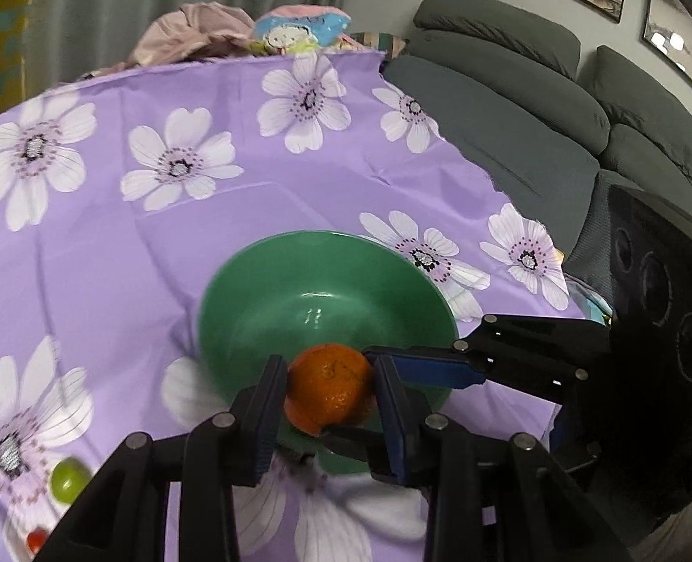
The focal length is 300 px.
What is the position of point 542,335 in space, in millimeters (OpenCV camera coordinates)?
(100, 27, 126)

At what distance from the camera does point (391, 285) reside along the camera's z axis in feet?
1.005

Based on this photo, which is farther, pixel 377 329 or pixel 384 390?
pixel 377 329

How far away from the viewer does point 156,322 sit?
24.0cm

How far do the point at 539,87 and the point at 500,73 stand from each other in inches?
4.89

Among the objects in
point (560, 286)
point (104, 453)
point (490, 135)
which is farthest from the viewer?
point (490, 135)

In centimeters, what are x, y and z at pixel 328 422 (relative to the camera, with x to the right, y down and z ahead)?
(-0.6, 5.6, 10.9)

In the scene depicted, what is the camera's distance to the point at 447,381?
126mm

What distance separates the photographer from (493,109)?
2.071 feet

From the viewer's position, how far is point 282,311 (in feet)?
0.987

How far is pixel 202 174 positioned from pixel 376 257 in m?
0.382

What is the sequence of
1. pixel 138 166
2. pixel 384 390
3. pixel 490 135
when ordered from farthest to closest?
pixel 490 135
pixel 138 166
pixel 384 390

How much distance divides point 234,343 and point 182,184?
1.119 ft

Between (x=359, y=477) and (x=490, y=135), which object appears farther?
(x=490, y=135)

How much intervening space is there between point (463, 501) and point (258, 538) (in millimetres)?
195

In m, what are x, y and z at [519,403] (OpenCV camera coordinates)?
(0.206, 0.142, 0.287)

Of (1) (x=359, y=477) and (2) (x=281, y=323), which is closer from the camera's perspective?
(1) (x=359, y=477)

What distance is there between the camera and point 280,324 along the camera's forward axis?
29.4cm

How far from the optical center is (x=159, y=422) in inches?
7.33

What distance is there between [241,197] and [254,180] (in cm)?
6.7

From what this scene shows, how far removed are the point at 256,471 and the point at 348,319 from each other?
10.14 inches

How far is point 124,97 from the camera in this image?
34.6cm

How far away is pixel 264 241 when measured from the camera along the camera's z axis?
0.879ft
